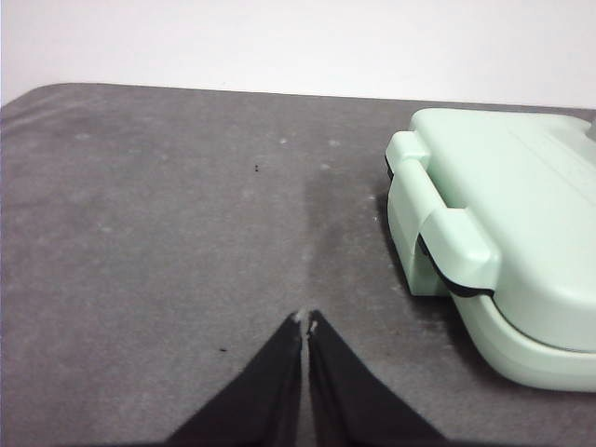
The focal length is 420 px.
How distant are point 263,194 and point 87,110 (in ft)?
1.075

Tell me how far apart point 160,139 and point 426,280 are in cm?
36.8

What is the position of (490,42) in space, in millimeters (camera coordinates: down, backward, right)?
(-285, -667, 290)

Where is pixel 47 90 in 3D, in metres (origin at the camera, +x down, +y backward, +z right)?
(-0.201, -0.641, -0.388)

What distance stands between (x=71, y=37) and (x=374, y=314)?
62.3 cm

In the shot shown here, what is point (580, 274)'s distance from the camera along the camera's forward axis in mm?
197

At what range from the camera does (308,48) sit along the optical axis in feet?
2.166

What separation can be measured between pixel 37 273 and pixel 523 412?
1.064ft

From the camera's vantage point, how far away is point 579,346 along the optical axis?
0.664 feet

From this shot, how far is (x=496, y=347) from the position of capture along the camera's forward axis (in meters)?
0.226

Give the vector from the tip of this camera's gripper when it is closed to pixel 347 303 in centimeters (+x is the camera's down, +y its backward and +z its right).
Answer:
(2.6, -17.3, 2.9)

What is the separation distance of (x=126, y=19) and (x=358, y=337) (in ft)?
1.941

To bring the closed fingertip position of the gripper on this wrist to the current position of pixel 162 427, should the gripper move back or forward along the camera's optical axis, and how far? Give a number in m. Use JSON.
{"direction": "forward", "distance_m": 0.091}

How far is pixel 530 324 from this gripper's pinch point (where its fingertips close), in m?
0.134

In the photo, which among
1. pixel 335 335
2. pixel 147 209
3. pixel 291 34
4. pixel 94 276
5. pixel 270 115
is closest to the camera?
pixel 335 335

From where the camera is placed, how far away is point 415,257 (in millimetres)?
285

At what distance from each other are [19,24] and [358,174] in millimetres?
554

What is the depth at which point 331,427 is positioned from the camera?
8.4 cm

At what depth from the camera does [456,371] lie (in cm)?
25.3

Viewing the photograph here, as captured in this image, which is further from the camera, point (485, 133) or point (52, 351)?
point (485, 133)

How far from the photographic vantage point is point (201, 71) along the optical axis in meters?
0.670

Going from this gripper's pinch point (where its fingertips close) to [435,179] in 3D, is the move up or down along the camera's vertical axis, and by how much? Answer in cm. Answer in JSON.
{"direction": "up", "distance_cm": 6.2}

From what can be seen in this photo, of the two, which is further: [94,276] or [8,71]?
[8,71]

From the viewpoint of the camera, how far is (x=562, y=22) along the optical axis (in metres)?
0.653

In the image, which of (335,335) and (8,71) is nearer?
(335,335)

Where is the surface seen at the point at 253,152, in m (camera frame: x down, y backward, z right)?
(-0.085, -0.498, -0.060)

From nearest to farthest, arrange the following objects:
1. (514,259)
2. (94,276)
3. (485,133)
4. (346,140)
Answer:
1. (514,259)
2. (94,276)
3. (485,133)
4. (346,140)
